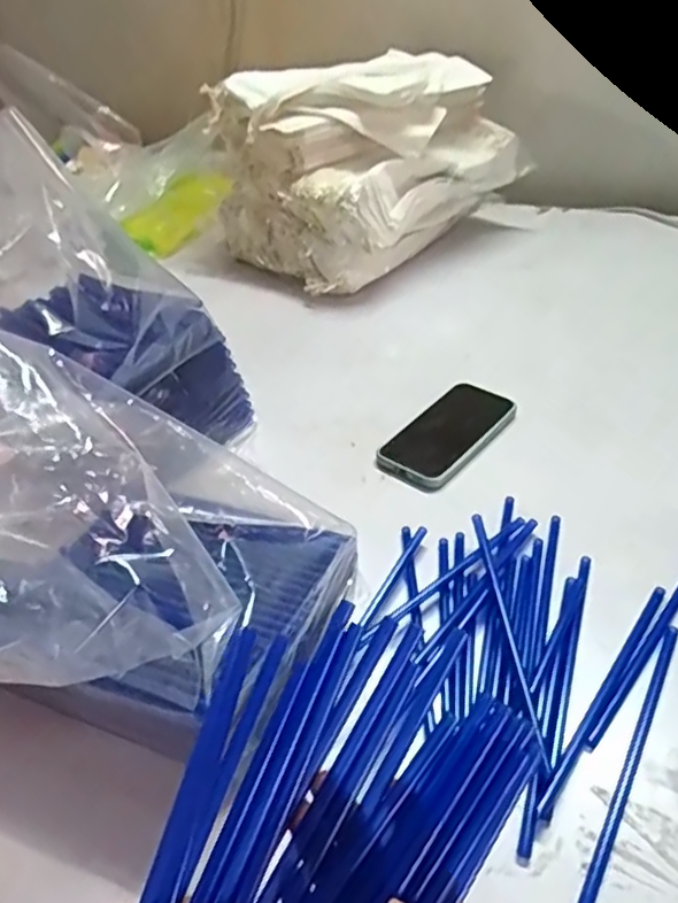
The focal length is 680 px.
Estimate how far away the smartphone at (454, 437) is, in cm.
70.4
